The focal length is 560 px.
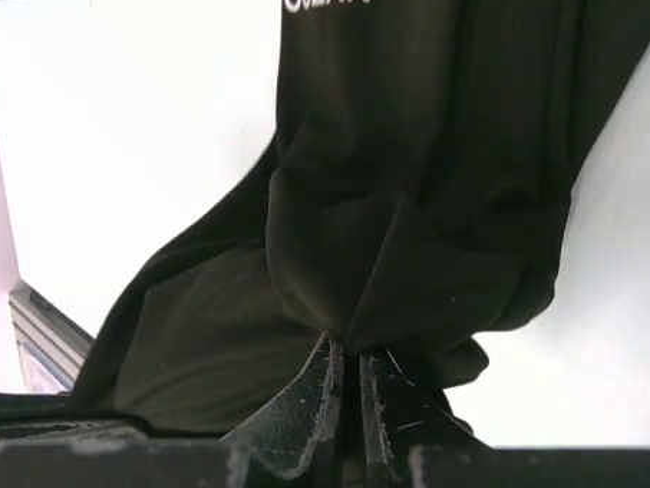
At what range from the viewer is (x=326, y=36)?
0.809ft

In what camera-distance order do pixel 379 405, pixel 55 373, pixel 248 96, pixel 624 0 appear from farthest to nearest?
pixel 55 373 > pixel 248 96 > pixel 624 0 > pixel 379 405

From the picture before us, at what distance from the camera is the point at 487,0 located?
20.5 centimetres

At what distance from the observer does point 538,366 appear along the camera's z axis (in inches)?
9.11

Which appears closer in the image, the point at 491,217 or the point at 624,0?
the point at 624,0

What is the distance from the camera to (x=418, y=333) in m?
0.141

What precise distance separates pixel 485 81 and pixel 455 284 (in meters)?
0.094

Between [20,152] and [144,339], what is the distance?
19.14 inches

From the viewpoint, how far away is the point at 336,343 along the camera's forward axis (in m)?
0.130

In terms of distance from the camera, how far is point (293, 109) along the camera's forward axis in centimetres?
27.1

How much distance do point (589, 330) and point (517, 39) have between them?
11.4cm

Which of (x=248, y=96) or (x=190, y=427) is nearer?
(x=190, y=427)

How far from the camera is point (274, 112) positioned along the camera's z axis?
311 mm

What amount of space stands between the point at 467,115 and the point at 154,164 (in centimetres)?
26.3

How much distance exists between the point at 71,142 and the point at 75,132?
0.016 metres

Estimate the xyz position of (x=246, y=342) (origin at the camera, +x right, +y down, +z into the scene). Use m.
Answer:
(-0.025, 0.031, 0.176)

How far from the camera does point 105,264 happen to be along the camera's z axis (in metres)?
0.513

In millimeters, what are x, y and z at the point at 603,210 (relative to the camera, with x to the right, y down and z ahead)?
(102, -12, 200)

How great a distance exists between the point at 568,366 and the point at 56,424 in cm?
19.1

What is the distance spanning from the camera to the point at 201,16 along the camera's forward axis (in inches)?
13.30

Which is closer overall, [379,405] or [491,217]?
[379,405]

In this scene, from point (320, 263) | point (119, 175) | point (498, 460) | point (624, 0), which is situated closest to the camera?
point (498, 460)

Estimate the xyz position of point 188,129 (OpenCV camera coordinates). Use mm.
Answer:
(-88, -74, 374)
